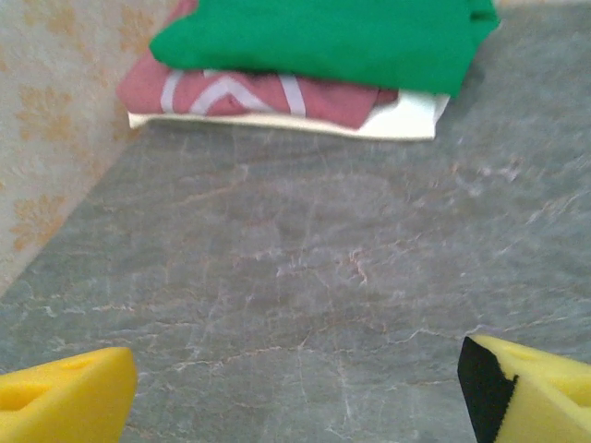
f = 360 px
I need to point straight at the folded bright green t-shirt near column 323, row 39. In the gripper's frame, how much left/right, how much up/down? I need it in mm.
You'd move 18 millimetres right and 77 millimetres up.
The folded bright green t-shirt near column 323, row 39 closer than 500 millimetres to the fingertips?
yep
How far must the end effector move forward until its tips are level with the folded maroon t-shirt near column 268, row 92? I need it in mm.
Looks like 209 millimetres.
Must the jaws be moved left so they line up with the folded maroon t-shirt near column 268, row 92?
yep
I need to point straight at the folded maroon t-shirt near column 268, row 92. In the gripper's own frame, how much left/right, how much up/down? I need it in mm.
The gripper should go 21 millimetres left and 42 millimetres up.
